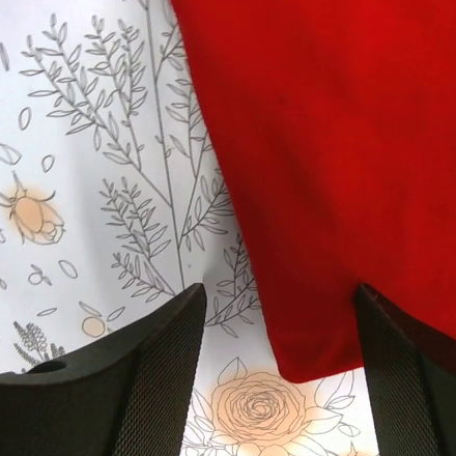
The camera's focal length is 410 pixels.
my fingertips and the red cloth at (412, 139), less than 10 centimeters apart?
Yep.
